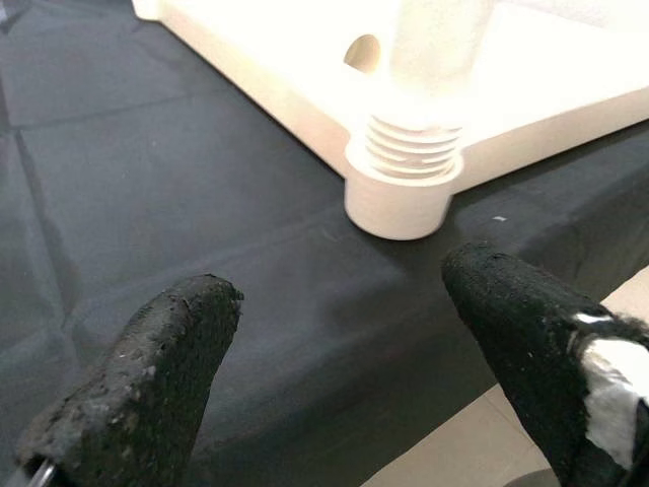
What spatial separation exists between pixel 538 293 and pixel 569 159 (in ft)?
0.831

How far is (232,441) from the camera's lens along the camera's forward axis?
0.141 metres

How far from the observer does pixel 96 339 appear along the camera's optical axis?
16.2 cm

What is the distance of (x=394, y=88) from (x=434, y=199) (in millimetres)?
54

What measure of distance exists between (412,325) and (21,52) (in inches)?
16.50

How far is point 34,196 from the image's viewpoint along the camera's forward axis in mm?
225

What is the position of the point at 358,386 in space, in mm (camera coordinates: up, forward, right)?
(-57, 165, 12)

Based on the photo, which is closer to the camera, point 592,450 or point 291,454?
point 592,450

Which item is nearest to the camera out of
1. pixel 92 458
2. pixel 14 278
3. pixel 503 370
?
pixel 92 458

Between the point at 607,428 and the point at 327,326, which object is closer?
the point at 607,428

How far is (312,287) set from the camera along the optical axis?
18.6 cm

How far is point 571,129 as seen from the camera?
26.7 cm

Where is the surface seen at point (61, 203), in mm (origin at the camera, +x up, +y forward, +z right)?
(21, 222, -144)

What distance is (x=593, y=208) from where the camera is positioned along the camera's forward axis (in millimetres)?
247

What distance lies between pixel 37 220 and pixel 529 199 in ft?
0.888

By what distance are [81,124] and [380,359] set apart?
25.9 centimetres

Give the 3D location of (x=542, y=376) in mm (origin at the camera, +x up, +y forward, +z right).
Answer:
(-22, 69, 35)

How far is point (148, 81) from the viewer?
0.341m

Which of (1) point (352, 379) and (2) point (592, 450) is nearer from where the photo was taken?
(2) point (592, 450)

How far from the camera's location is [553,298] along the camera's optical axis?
69mm

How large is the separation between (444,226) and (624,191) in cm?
13.3

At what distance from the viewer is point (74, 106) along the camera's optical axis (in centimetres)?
30.3

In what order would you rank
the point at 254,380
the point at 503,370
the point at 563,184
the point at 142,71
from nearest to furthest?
1. the point at 503,370
2. the point at 254,380
3. the point at 563,184
4. the point at 142,71
